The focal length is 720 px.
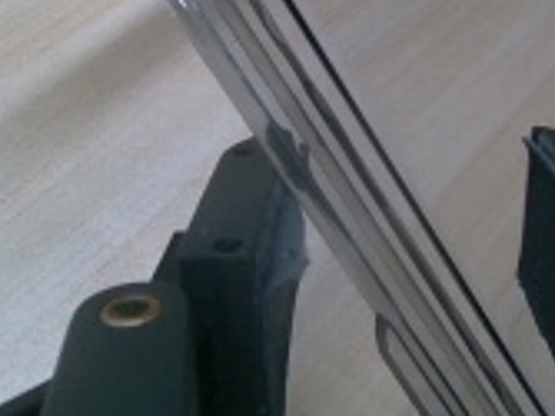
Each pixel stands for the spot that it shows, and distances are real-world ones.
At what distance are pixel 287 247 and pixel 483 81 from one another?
0.10 metres

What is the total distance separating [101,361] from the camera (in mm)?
64

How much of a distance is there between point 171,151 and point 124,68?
0.072ft

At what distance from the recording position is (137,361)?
0.208 ft

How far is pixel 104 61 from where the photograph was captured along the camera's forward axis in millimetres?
155

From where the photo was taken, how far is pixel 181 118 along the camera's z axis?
0.501ft

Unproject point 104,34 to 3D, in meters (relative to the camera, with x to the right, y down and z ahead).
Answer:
(-0.037, -0.038, 0.158)

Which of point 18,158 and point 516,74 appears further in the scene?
point 516,74

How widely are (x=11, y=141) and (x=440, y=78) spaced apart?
0.10 metres

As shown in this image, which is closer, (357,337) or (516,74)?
(357,337)

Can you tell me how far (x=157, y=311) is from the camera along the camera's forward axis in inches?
2.75

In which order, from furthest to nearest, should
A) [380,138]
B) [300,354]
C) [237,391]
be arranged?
1. [380,138]
2. [300,354]
3. [237,391]

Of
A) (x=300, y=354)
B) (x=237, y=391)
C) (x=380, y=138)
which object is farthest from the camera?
(x=380, y=138)

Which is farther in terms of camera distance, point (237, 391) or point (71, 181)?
point (71, 181)

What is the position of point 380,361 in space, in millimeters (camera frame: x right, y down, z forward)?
(20, 29, 139)

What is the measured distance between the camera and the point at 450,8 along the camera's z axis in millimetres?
176

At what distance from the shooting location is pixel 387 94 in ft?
0.54

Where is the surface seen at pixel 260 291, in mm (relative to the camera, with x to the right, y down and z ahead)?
(-2, 8, 75)

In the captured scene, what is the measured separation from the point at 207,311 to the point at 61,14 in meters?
0.11

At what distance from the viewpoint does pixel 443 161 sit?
159 millimetres

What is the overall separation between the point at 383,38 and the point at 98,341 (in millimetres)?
123

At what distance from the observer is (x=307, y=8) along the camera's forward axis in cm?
16.9

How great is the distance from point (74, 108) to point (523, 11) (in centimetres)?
11.4
